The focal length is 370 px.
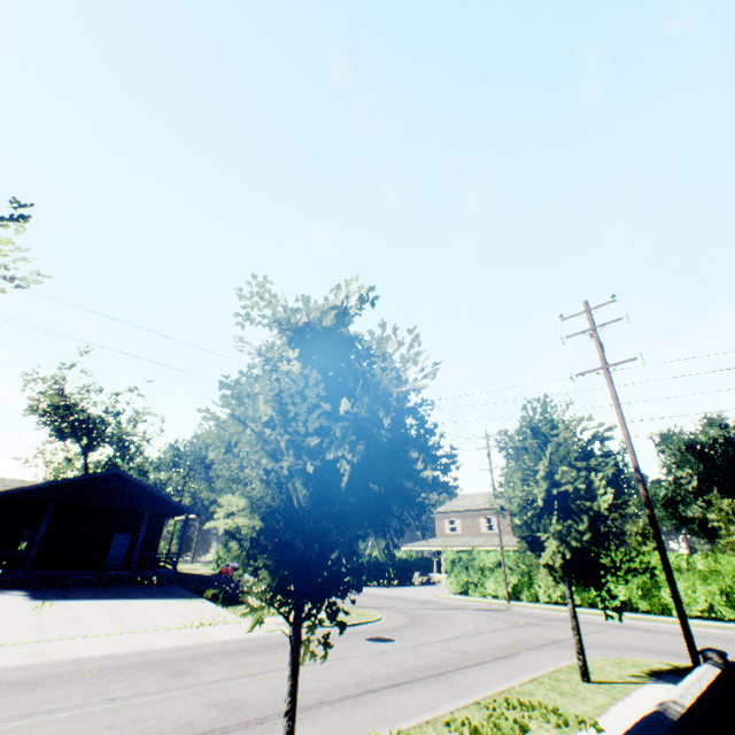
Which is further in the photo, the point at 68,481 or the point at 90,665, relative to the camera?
the point at 68,481

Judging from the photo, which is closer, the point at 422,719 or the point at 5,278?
the point at 5,278

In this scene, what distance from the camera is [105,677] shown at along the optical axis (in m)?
8.77

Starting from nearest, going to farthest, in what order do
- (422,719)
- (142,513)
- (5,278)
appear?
1. (5,278)
2. (422,719)
3. (142,513)

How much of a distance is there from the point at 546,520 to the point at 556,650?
6511 mm

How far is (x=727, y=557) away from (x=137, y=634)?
27827 millimetres

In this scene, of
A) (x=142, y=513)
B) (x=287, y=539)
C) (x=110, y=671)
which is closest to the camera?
(x=287, y=539)

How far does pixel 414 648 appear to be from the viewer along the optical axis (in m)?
12.2

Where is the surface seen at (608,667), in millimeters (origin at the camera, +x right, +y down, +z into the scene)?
(6644, 8293, 10148)

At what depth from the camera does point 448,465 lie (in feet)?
16.6

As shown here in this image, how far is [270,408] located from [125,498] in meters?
23.8

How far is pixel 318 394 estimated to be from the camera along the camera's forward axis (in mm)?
5512

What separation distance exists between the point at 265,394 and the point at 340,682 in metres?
8.00

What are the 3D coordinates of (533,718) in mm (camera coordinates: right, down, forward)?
(3071, 6493, 6801)

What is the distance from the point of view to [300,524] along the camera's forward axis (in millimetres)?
4996

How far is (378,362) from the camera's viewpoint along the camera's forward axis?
16.0 feet

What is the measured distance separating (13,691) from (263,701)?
5301 millimetres

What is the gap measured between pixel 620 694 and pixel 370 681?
5609mm

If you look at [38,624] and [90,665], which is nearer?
[90,665]

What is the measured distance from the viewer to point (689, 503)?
58.0 meters

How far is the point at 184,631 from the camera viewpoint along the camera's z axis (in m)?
13.9

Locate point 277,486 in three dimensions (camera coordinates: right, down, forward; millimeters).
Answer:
(-1324, 1746, 5398)

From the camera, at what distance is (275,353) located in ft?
20.9
